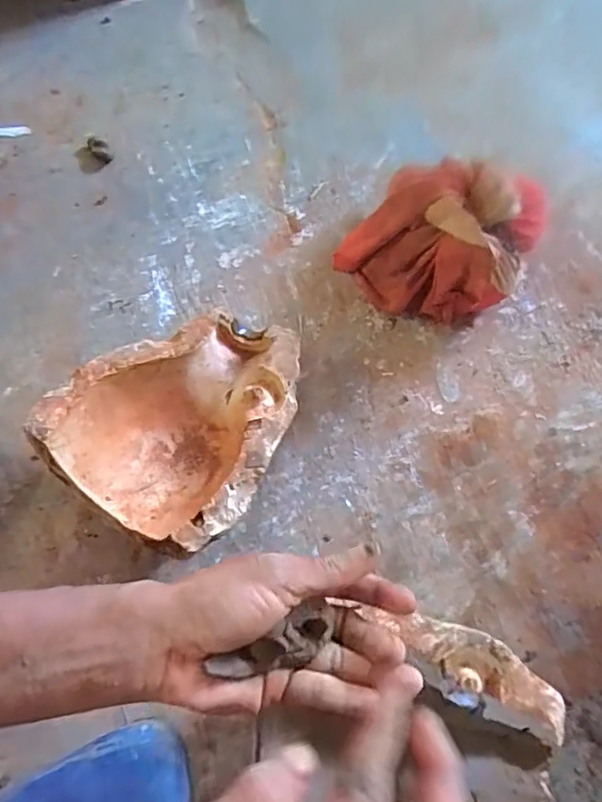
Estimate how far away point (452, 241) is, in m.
0.52
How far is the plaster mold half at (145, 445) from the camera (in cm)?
52.4
